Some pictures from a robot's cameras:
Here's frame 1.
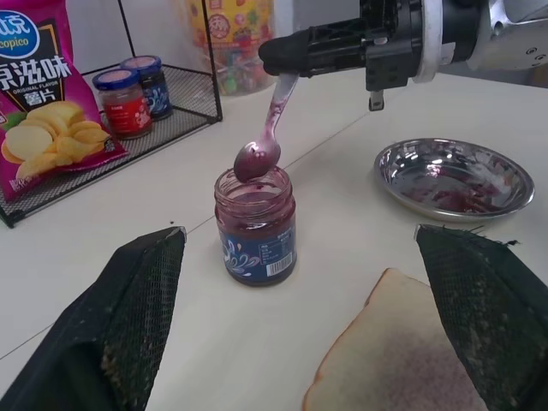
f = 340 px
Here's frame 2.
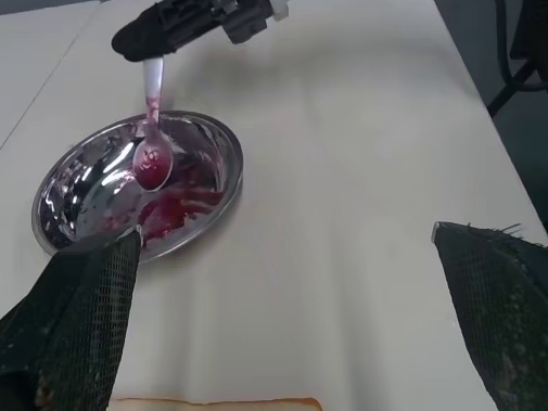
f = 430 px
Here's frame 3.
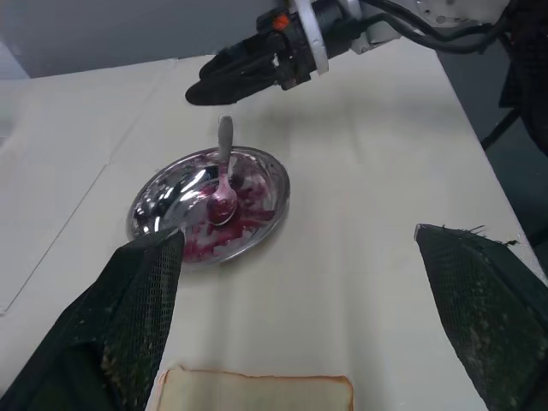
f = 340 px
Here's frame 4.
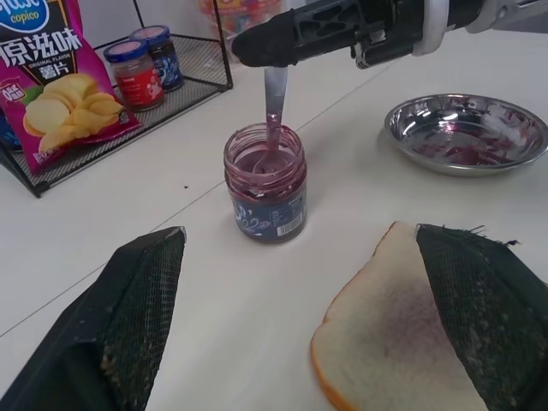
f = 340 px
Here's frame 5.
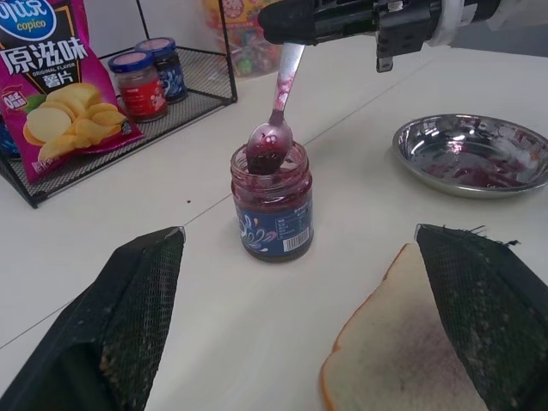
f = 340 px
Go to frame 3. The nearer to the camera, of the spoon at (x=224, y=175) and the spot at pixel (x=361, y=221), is the spot at pixel (x=361, y=221).
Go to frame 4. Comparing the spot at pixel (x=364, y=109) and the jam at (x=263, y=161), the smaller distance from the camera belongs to the jam at (x=263, y=161).
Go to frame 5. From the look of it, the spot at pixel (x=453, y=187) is 28.2 centimetres from the camera.
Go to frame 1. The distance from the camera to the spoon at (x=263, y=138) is 23.0 centimetres.
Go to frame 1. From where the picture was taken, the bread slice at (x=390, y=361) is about 19.5 centimetres away.
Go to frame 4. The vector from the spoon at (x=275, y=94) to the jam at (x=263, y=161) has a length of 4.8 centimetres.
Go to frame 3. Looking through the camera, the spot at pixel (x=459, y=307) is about 7.7 centimetres away.
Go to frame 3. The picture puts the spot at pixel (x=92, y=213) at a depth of 33.8 centimetres.
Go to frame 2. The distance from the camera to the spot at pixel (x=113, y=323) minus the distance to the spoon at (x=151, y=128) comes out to -22.1 centimetres.
